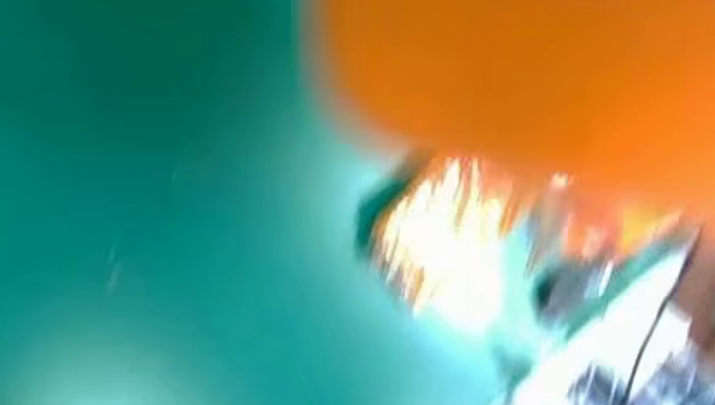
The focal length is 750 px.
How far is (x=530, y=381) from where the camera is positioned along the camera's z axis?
82.4 cm

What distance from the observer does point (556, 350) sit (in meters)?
0.81

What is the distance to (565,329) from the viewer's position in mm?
776

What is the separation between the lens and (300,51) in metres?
0.31

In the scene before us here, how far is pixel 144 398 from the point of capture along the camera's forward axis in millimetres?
373

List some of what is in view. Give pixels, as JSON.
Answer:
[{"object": "bottle", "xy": [643, 57]}]

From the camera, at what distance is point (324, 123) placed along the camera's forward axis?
0.34 m
